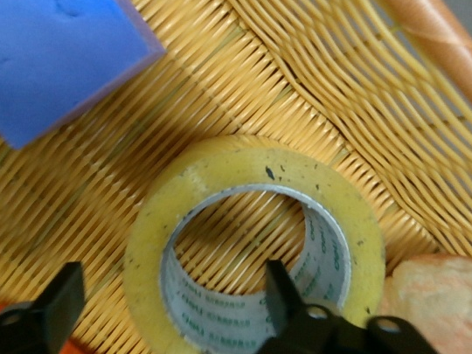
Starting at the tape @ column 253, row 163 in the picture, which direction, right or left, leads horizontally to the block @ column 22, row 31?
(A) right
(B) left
B

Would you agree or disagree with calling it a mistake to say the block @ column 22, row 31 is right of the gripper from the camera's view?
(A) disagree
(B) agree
B

